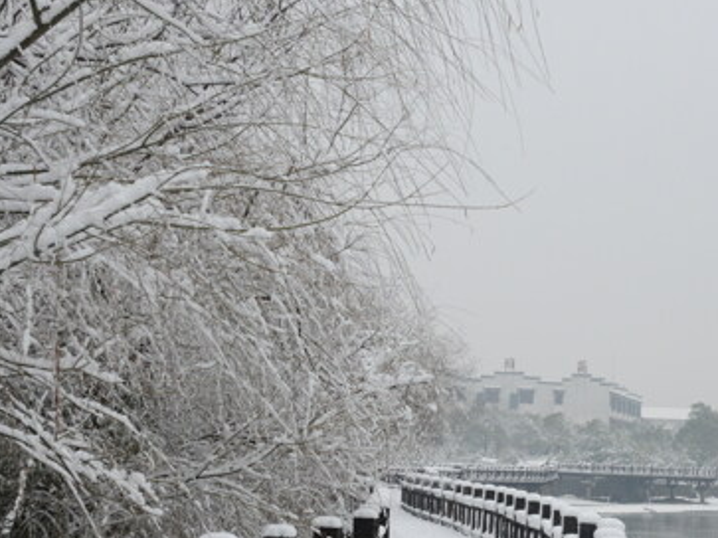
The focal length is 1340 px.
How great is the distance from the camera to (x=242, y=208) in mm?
5792

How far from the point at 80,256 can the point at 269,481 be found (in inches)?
186

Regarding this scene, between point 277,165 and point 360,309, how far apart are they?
7.50 feet

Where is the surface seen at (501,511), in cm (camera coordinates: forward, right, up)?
(2076, 222, -378)

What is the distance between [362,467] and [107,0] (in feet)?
19.1

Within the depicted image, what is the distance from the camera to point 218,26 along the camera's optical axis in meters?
4.40

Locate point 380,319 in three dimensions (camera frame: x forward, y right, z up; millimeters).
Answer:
(7406, 120, -279)

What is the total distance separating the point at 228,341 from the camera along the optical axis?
5.18 meters

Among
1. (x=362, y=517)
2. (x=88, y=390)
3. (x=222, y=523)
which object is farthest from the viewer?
(x=362, y=517)

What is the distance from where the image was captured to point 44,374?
4.29 meters

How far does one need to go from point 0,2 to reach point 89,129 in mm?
510

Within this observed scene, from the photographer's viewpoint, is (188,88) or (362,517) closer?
(188,88)

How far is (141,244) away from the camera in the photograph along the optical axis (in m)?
4.49

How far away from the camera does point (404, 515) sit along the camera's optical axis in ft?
114

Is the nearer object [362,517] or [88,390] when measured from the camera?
[88,390]

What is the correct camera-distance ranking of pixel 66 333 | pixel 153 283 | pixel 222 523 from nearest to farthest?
pixel 153 283 < pixel 66 333 < pixel 222 523

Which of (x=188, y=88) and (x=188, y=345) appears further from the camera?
(x=188, y=345)

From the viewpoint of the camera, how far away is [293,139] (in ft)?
17.9

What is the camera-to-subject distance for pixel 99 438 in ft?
22.3

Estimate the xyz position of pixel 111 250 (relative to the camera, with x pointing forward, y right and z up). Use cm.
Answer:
(430, -78, 6)

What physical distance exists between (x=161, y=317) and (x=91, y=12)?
1.20 meters

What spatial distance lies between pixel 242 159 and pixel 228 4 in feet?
2.35

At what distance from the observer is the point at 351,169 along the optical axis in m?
4.85
